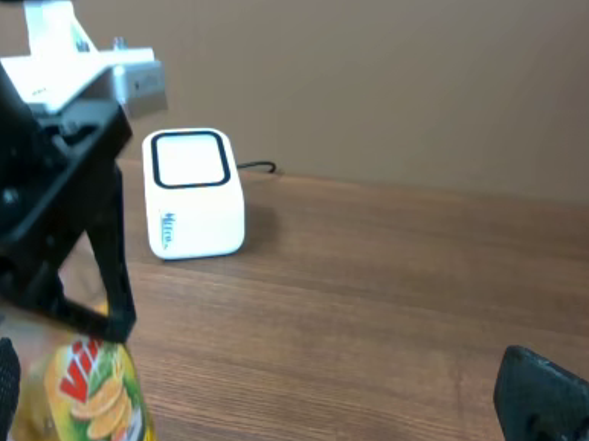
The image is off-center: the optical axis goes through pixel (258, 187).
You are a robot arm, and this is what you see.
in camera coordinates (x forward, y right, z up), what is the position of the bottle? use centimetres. [17.1, -6.1, -6.1]
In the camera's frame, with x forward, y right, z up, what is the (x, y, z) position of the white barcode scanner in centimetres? [46.4, -6.0, 0.0]
